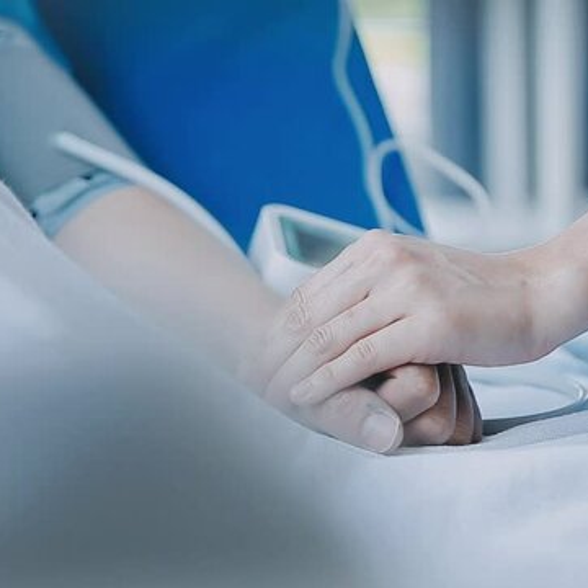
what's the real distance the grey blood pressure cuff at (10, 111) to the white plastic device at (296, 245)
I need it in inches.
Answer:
8.8 in
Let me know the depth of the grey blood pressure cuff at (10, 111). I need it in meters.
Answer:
1.316 m
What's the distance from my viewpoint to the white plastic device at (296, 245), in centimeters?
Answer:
124.3 cm
